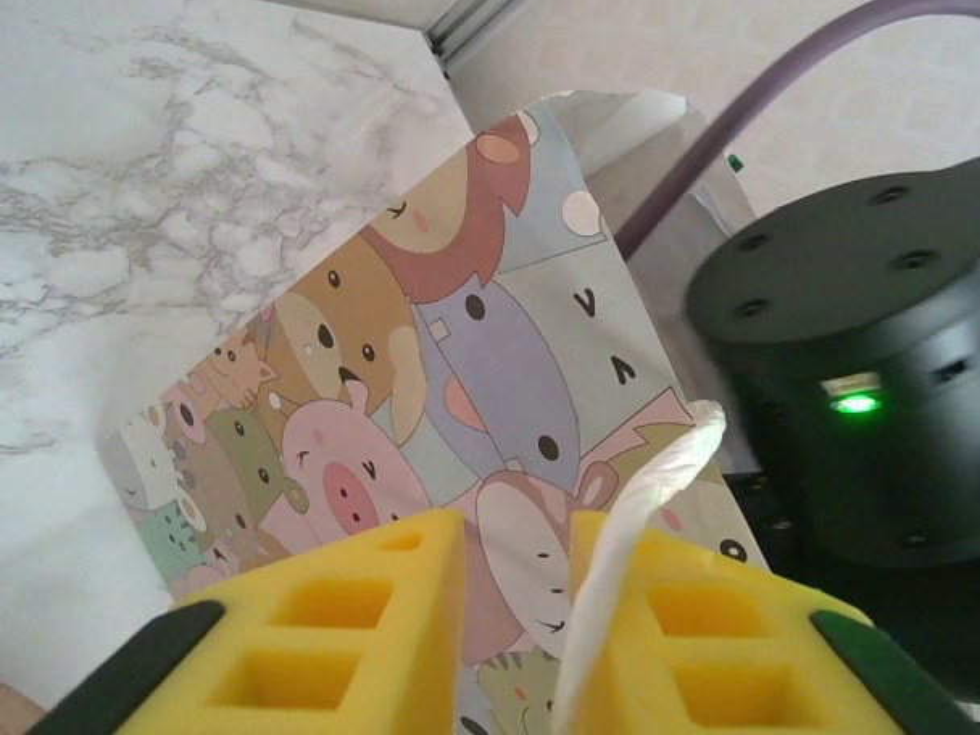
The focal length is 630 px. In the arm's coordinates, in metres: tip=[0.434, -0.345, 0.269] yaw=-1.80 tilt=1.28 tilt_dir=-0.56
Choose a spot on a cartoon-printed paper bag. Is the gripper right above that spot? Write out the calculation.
Cartoon-printed paper bag: at (403, 365)
Where the gripper would land: (33, 682)
Gap right in the picture ≈ 0.009 m
Gap up in the picture ≈ 0.060 m
Picture right, in the arm's axes = (cos(yaw), sin(yaw)) = (cos(-1.80), sin(-1.80)) = (-0.227, -0.974)
Picture up, in the arm's axes = (-sin(yaw), cos(yaw)) = (0.974, -0.227)
Move = gap right × picture right + gap up × picture up = 0.009 × (-0.227, -0.974) + 0.060 × (0.974, -0.227) = (0.056, -0.022) m
Target = tip + move = (0.434, -0.345) + (0.056, -0.022) = (0.490, -0.367) m
Length of the move = √(0.056² + (-0.022)²) = 0.060 m
Lined up (within 0.02 m)? 0.060 ≥ 0.02, so no
